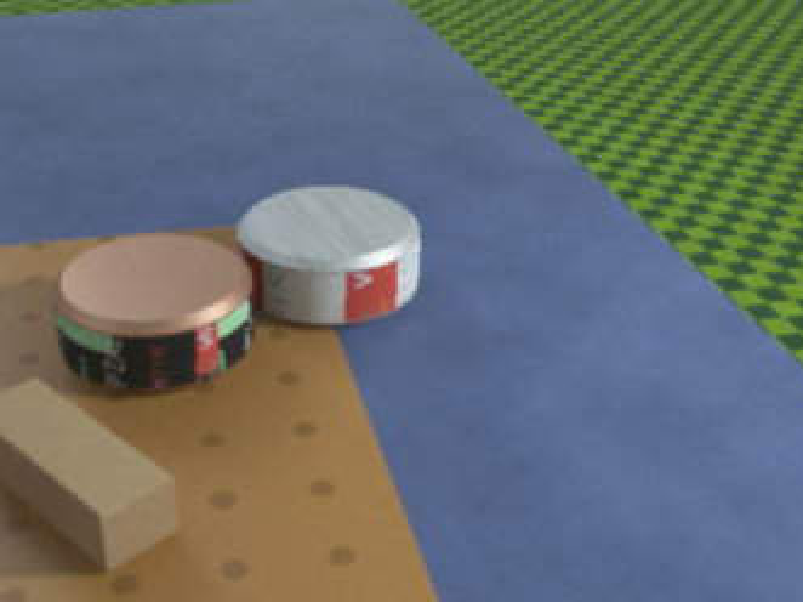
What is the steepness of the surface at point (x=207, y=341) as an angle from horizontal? 90 deg
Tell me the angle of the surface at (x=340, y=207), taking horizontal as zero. 0 deg
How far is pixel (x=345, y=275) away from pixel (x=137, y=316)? 0.10 m
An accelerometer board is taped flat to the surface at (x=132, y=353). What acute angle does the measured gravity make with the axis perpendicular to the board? 90 deg
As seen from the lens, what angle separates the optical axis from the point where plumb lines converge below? 60 deg
